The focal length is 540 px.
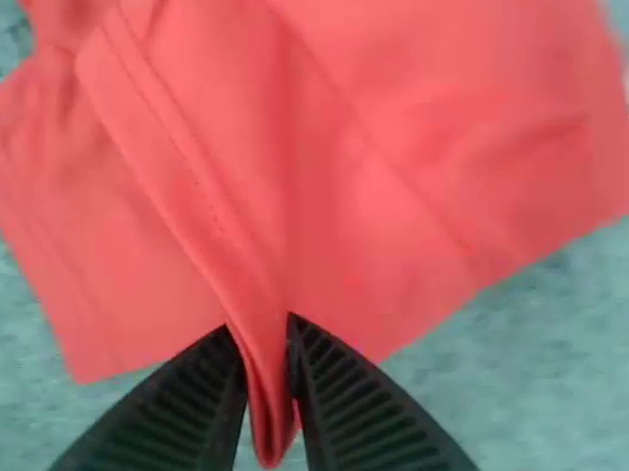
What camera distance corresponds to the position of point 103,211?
0.634ft

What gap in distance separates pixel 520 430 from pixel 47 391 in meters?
0.21

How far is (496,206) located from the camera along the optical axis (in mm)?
205

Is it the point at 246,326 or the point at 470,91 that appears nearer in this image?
the point at 246,326

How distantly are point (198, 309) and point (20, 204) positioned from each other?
0.234ft

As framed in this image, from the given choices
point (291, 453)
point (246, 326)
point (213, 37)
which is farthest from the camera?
point (291, 453)

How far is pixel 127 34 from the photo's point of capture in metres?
0.17

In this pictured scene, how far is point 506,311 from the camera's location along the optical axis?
9.32 inches

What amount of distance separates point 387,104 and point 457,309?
9.5 cm

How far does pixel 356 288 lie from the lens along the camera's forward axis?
0.672 feet

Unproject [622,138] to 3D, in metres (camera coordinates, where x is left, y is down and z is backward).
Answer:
(-0.117, -0.037, -0.205)

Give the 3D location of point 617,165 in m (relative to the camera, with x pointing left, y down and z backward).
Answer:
(-0.116, -0.027, -0.208)

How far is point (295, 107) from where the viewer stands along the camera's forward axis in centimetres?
18.4

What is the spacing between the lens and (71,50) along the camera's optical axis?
0.557ft

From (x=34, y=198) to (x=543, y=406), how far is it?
236mm

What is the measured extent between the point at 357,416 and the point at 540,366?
0.597ft

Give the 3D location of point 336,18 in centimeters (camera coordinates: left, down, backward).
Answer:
(-0.7, -7.1, -17.8)

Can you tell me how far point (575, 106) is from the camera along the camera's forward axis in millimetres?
198

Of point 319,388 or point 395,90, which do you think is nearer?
point 319,388

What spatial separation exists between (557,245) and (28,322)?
0.20 m

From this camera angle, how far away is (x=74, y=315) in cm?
20.4

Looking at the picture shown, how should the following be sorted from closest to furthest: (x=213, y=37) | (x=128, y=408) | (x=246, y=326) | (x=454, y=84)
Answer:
(x=128, y=408) < (x=246, y=326) < (x=213, y=37) < (x=454, y=84)

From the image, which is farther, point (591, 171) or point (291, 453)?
point (291, 453)
